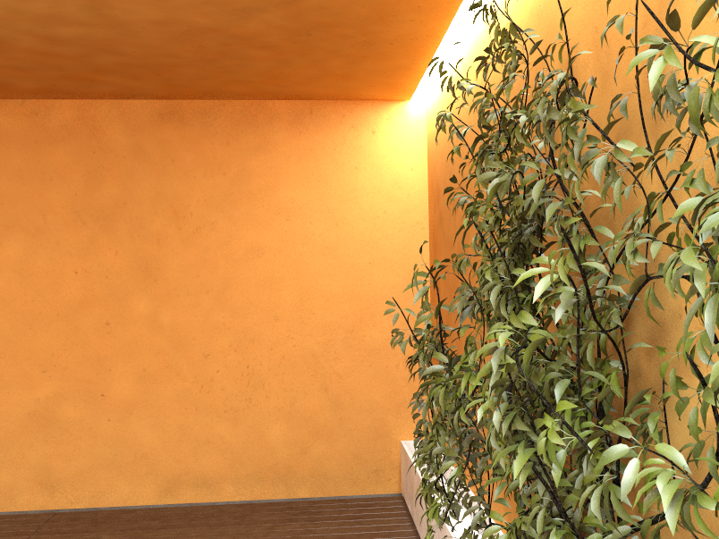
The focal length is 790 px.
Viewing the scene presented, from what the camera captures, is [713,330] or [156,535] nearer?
[713,330]

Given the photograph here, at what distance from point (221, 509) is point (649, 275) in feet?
15.1

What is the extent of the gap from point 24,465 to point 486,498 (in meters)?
3.56

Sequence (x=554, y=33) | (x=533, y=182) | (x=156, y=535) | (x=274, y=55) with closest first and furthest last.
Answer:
(x=533, y=182), (x=554, y=33), (x=274, y=55), (x=156, y=535)

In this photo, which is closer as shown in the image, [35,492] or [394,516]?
[394,516]

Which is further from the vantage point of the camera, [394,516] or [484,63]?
[394,516]

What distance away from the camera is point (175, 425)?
5940 mm

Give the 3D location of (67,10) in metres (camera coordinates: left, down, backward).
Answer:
(1.44, -1.28, -4.01)

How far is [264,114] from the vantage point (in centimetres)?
601

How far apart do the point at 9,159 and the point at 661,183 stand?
5.17 metres

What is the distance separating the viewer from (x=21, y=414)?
5878mm

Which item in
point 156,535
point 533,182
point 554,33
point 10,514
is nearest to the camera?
point 533,182

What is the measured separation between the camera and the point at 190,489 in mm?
5937

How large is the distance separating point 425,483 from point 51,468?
4.17 meters

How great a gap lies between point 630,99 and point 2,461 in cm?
532

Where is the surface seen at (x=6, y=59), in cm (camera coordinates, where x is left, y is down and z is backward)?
(211, -126, -487)

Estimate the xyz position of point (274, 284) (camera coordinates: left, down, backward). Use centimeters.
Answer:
(64, 11, -599)

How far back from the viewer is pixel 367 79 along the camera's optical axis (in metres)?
5.41

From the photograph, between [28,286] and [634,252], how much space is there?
524 centimetres

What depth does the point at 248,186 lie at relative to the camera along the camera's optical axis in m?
5.99

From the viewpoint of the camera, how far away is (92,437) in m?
5.90

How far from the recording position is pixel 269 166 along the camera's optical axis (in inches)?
236

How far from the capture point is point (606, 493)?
150cm
